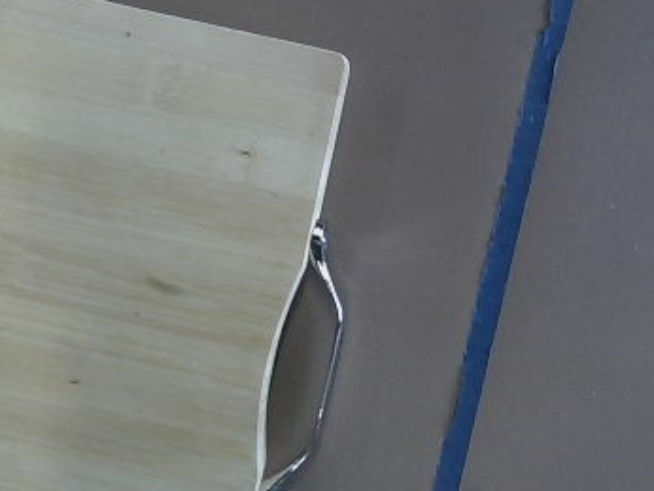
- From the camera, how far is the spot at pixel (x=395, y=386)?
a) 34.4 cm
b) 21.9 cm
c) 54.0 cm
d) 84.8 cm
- a) 34.4 cm
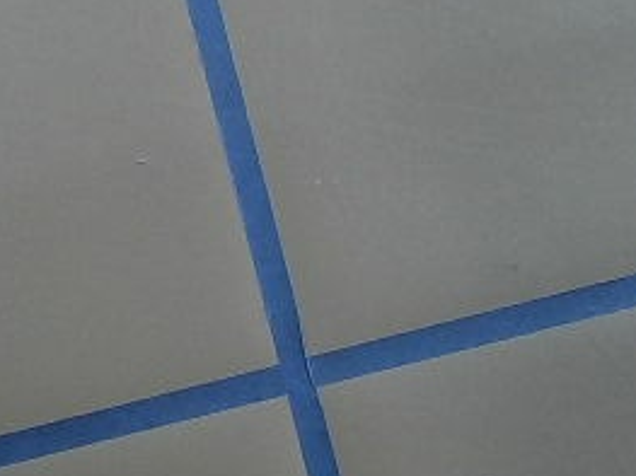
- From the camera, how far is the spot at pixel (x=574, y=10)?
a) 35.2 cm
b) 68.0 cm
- a) 35.2 cm
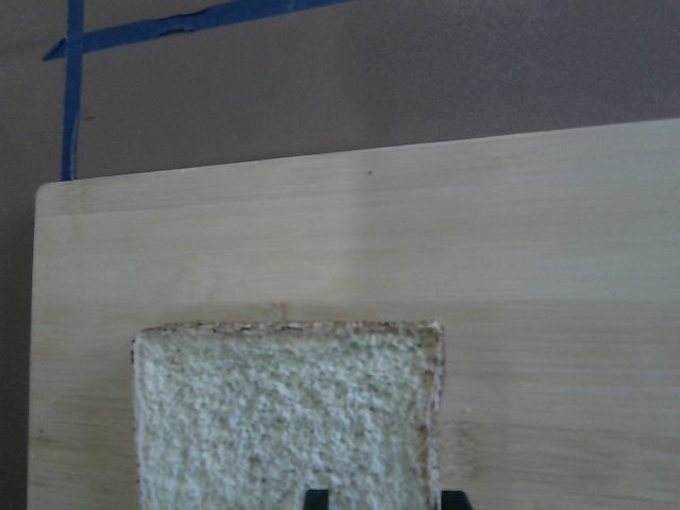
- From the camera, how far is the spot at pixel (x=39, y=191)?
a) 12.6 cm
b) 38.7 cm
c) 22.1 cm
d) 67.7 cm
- c) 22.1 cm
